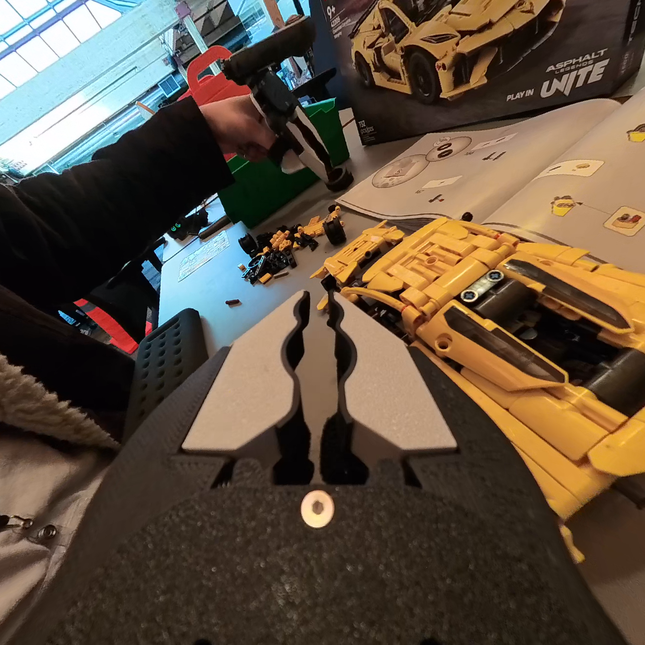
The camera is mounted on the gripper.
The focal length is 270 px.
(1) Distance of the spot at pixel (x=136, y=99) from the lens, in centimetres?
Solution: 493 cm
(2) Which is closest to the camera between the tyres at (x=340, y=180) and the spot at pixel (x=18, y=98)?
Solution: The tyres at (x=340, y=180)
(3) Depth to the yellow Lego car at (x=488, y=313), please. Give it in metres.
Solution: 0.12 m
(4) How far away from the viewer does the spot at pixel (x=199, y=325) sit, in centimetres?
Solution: 38 cm
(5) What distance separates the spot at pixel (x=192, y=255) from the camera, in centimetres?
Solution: 64 cm
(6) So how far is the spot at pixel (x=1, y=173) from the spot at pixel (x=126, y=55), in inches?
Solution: 112 in
